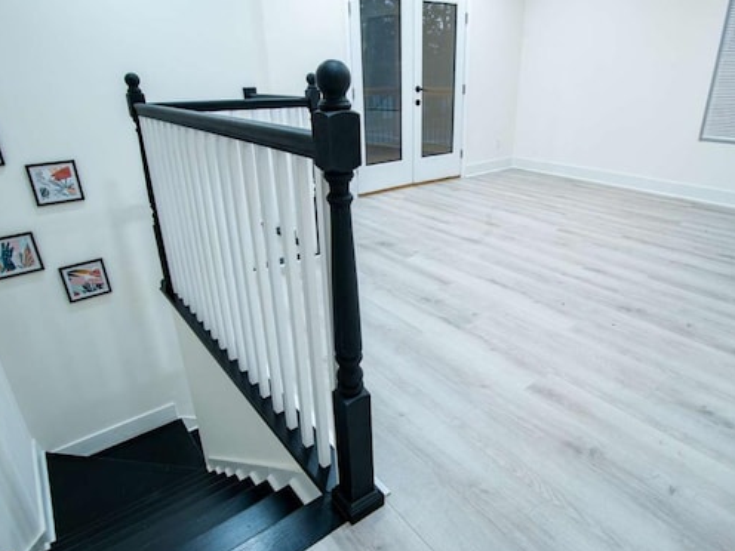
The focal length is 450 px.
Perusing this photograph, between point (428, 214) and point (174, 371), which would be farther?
point (428, 214)

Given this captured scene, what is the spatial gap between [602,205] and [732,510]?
11.6 feet

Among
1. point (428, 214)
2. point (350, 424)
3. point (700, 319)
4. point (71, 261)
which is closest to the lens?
point (350, 424)

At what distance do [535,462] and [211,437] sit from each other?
188 centimetres

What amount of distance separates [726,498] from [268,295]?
156 centimetres

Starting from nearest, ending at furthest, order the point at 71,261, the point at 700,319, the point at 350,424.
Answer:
the point at 350,424 → the point at 700,319 → the point at 71,261

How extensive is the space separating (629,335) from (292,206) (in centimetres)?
189

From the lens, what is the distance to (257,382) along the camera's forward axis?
1706mm

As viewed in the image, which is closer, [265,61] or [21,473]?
[21,473]

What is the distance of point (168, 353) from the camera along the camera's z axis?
3381 mm

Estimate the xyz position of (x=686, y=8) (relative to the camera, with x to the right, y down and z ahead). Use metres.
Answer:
(3.00, -2.51, 3.98)

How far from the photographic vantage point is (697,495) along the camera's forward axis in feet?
4.43

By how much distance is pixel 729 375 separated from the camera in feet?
6.13

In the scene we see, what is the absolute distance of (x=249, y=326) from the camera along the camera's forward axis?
1624mm

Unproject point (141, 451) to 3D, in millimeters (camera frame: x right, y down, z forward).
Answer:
(-1590, 1242, 3340)

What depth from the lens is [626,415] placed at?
5.53 ft

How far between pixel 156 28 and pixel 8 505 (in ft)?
8.45

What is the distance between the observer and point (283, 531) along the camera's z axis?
4.16ft

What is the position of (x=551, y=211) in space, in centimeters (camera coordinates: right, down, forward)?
(177, -62, 418)

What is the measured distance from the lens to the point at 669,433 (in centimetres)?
159

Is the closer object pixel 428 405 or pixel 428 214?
pixel 428 405

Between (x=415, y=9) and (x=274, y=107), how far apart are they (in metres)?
2.80

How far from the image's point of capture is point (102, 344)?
10.2ft
